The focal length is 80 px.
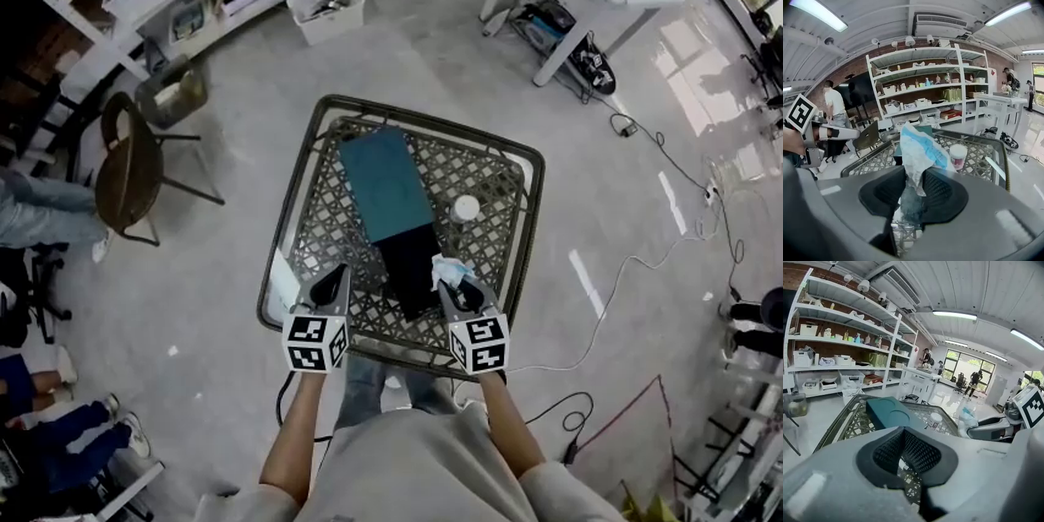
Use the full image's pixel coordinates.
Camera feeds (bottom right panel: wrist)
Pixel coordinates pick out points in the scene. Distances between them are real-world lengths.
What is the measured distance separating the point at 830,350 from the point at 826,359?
58.5cm

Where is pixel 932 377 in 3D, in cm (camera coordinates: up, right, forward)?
(21.8, 31.2, 134.7)

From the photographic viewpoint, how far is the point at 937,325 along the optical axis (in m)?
3.039

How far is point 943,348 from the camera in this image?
16.863 ft

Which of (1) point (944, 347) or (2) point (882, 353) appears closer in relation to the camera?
(2) point (882, 353)

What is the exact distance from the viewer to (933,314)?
2.361 meters

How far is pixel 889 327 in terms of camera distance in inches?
78.83

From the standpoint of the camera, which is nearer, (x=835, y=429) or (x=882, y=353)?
(x=835, y=429)

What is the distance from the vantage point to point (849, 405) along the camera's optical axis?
34.2 centimetres

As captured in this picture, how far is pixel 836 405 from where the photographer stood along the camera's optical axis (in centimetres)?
102.4

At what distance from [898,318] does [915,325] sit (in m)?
1.688

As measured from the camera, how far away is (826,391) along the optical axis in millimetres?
948

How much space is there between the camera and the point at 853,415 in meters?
0.313

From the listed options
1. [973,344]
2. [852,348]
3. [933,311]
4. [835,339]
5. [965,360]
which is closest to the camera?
[835,339]

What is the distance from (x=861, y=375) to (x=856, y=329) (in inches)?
46.40

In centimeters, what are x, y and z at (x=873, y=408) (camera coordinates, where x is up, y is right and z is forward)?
(-7.0, -15.3, 29.7)

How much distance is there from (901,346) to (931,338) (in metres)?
2.421
